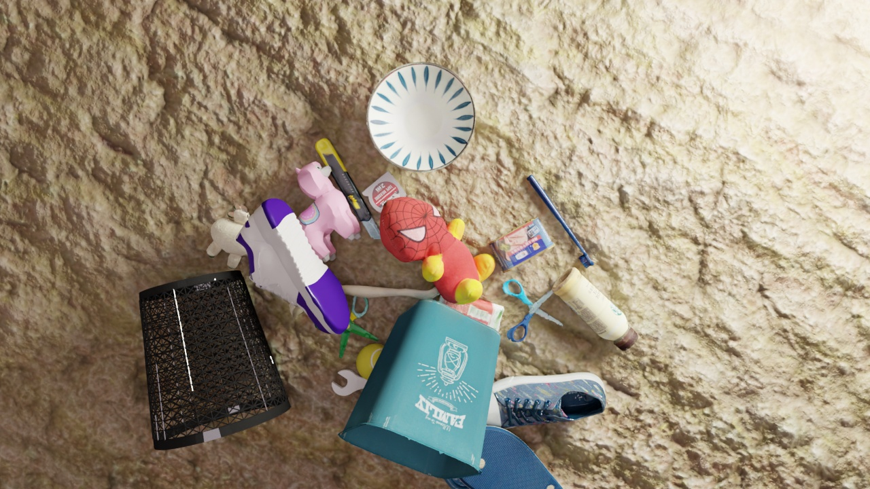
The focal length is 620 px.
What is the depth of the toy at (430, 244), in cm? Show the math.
Opposite edges: (383, 205), (482, 290)
True size across the line of sight ≈ 21.7 cm
Apparent size = √((482 − 383)² + (290 − 205)²) = 130 px
Distance from the camera = focal length × true size / apparent size = 620 × 21.7 / 130 = 103.5 cm
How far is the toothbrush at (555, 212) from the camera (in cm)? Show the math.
Opposite edges: (529, 175), (589, 266)
True size across the line of sight ≈ 18.8 cm
Apparent size = √((589 − 529)² + (266 − 175)²) = 109 px
Distance from the camera = focal length × true size / apparent size = 620 × 18.8 / 109 = 106.9 cm
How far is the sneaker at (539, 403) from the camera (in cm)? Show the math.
Opposite edges: (490, 404), (605, 391)
True size across the line of sight ≈ 19.8 cm
Apparent size = √((605 − 490)² + (404 − 391)²) = 116 px
Distance from the camera = focal length × true size / apparent size = 620 × 19.8 / 116 = 105.8 cm
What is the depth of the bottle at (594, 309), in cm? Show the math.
Opposite edges: (561, 276), (632, 345)
True size across the line of sight ≈ 16.9 cm
Apparent size = √((632 − 561)² + (345 − 276)²) = 99 px
Distance from the camera = focal length × true size / apparent size = 620 × 16.9 / 99 = 105.8 cm
